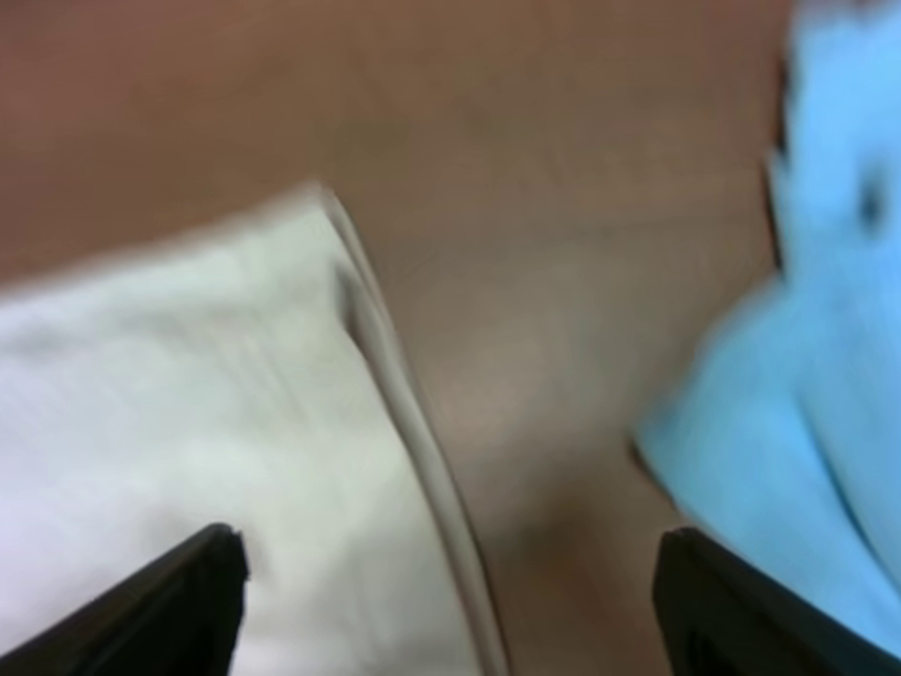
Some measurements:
If we only count the gripper's forward direction, how far is the cloth at 849,440 from the fingertips? 6.5 centimeters
For the next grasp on the cloth at 849,440, shift left or shift right? right
